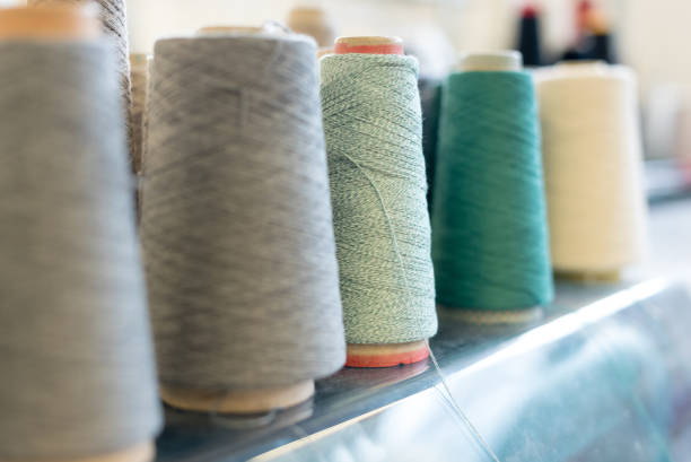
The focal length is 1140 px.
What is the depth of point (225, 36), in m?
0.51
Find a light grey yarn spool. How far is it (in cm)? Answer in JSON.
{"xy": [239, 219], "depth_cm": 50.6}
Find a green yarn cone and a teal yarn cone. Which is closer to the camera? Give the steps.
Green yarn cone: pixel (489, 195), depth: about 70.2 cm
Teal yarn cone: pixel (379, 197), depth: about 59.3 cm
Comparison: 59.3 < 70.2
Closer: teal yarn cone
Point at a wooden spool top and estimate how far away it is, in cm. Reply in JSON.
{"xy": [369, 45], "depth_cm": 59.8}
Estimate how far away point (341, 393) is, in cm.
57.7
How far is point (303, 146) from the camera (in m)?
0.53
